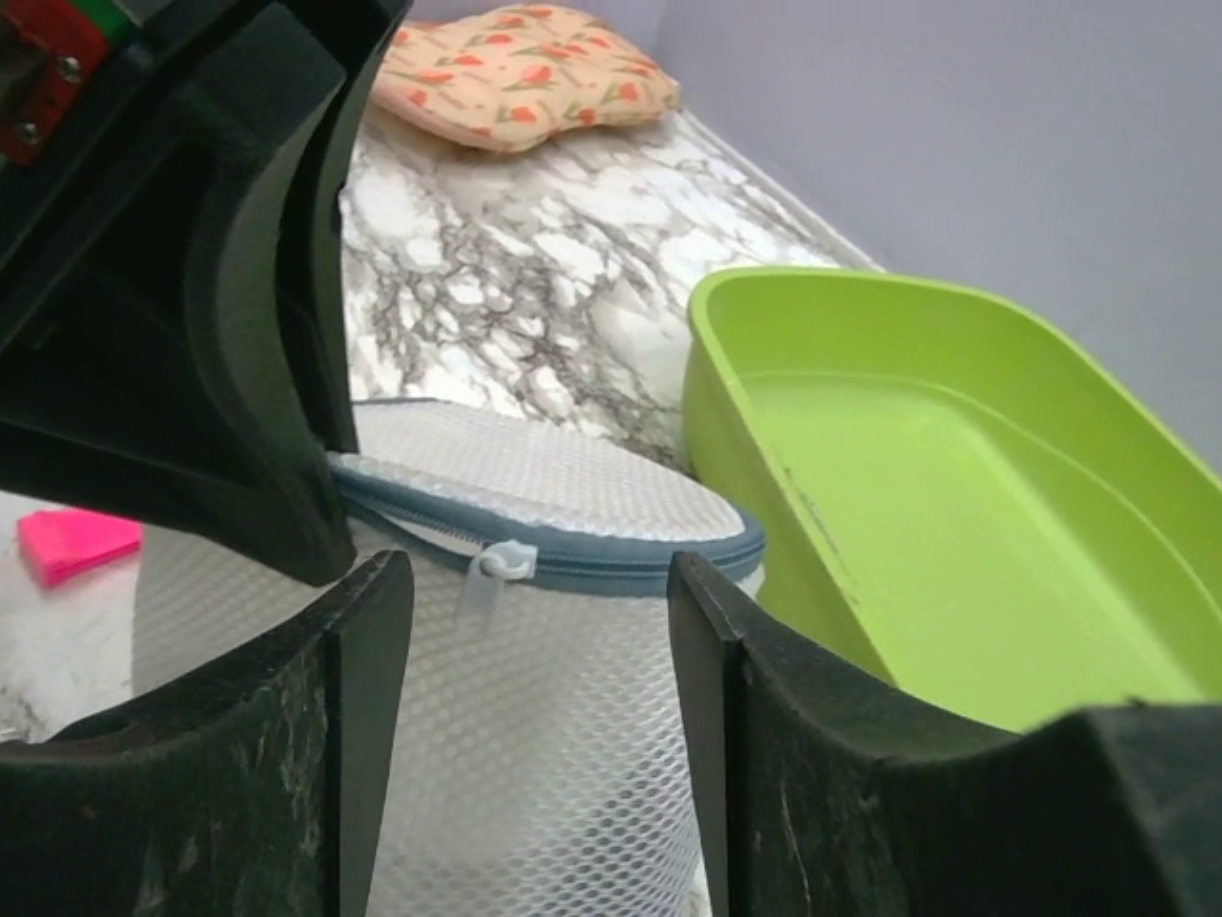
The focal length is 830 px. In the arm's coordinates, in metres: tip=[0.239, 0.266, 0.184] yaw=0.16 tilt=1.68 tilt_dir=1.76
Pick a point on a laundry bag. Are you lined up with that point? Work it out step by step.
Laundry bag: pixel (541, 816)
Going straight down, the gripper lands at: (517, 608)
Error right in the picture: about 0.017 m
Error up in the picture: about -0.019 m
Picture right, in the arm's axes = (cos(yaw), sin(yaw)) = (cos(0.16), sin(0.16)) = (0.987, 0.159)
Picture up, in the arm's axes = (-sin(yaw), cos(yaw)) = (-0.159, 0.987)
Move = error right * picture right + error up * picture up = 0.017 * (0.987, 0.159) + (-0.019) * (-0.159, 0.987) = (0.020, -0.016) m
New position = tip + move = (0.239, 0.266) + (0.020, -0.016) = (0.259, 0.250) m
Distance to move = sqrt(0.020^2 + (-0.016)^2) = 0.026 m
Lined up (within 0.02 m)? 0.026 >= 0.02, so no
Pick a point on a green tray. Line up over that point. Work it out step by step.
Green tray: pixel (1020, 554)
Going straight down, the gripper lands at: (517, 608)
Error right in the picture: about 0.324 m
Error up in the picture: about 0.205 m
Picture right, in the arm's axes = (cos(yaw), sin(yaw)) = (cos(0.16), sin(0.16)) = (0.987, 0.159)
Picture up, in the arm's axes = (-sin(yaw), cos(yaw)) = (-0.159, 0.987)
Move = error right * picture right + error up * picture up = 0.324 * (0.987, 0.159) + 0.205 * (-0.159, 0.987) = (0.287, 0.254) m
New position = tip + move = (0.239, 0.266) + (0.287, 0.254) = (0.526, 0.520) m
Distance to move = sqrt(0.287^2 + 0.254^2) = 0.383 m
Lined up to begin with (within 0.02 m)? 0.383 >= 0.02, so no
